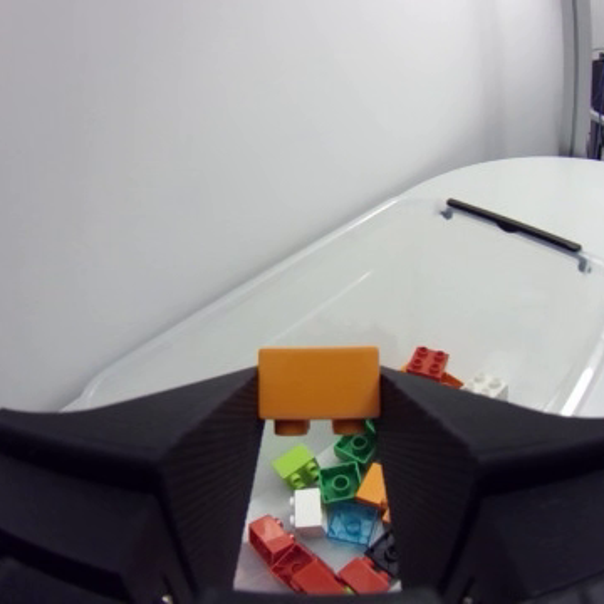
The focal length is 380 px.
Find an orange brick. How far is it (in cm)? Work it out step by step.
Location: (319, 383)
Edge pixels: (318, 346), (318, 420)
Size in pixels = 420 - 346 = 74 px
True size ~ 1.9 cm
Distance from the camera = focal length * true size / size in pixels = 380 * 1.9 / 74 = 9.8 cm
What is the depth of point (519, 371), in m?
0.26
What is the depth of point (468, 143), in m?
0.81
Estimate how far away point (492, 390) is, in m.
0.27
